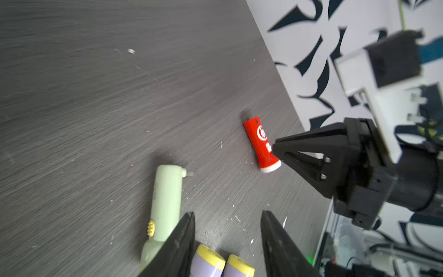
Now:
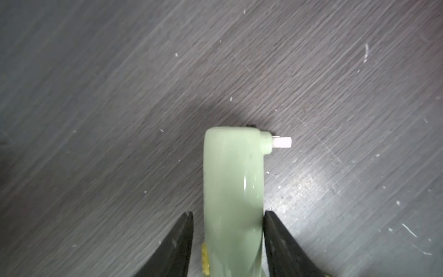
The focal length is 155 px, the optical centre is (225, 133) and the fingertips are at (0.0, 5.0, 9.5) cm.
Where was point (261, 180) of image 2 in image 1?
[180, 193]
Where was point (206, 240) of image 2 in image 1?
[155, 220]
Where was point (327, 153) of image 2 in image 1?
[208, 182]
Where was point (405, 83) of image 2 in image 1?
[233, 158]
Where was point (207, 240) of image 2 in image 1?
[155, 220]
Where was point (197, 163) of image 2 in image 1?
[148, 184]
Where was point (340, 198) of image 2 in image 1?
[212, 204]
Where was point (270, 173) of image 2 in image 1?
[184, 191]
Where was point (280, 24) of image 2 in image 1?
[193, 129]
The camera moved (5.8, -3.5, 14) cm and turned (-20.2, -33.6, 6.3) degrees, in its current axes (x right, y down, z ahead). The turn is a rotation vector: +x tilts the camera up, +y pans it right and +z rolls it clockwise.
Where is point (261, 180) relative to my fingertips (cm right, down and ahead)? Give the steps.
Same point in image 1: (180, 193)
Lens distortion: small, but non-square pixels can throw off triangulation
Depth: about 8.1 cm
Right of the camera: about 1.9 cm
Down from the camera: about 2.3 cm
Offset = (right, down, depth) - fingertips = (1.9, 2.3, 8.1) - (0.0, 5.0, 9.5) = (1.9, -2.7, -1.4) cm
Is that point where the fingertips would close? no
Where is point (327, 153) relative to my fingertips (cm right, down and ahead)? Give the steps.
Same point in image 1: (208, 182)
Lens distortion: small, but non-square pixels can throw off triangulation
Depth: about 11.7 cm
Right of the camera = (x - centre x) * depth / focal length = (327 - 225) * 11.7 / 155 = 7.7 cm
Down from the camera = (y - centre y) * depth / focal length = (153 - 133) * 11.7 / 155 = 1.5 cm
Offset = (right, down, depth) - fingertips = (7.7, 1.5, 11.7) - (0.0, 5.0, 9.5) = (7.7, -3.5, 2.2) cm
Is that point where the fingertips would close? no
